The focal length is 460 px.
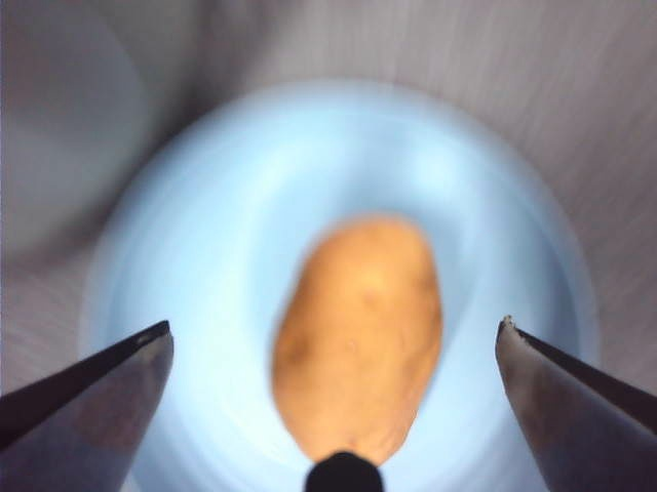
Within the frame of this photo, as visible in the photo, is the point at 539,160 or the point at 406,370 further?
the point at 539,160

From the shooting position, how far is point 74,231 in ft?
0.650

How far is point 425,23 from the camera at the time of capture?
242 millimetres

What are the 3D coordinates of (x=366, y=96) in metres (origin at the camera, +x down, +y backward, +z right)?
(-0.076, -0.237, 0.015)

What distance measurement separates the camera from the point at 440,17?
242mm

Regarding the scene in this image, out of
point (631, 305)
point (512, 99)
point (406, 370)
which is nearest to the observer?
point (406, 370)

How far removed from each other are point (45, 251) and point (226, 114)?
4.18 inches

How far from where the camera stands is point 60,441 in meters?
0.083

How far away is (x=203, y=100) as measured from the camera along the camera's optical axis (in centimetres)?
24.3

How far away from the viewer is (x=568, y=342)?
197mm

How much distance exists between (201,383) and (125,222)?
0.084 meters

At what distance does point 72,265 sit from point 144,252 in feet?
0.168

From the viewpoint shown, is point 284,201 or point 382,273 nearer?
point 382,273

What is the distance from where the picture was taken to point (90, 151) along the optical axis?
0.172 metres

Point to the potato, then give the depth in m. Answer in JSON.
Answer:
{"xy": [358, 338], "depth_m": 0.157}

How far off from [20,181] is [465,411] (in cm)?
19.4

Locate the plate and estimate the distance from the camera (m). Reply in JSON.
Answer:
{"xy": [204, 256], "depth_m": 0.220}

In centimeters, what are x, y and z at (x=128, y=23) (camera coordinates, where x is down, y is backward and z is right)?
(-7.7, -16.1, -7.2)

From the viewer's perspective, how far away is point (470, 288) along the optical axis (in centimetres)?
21.2
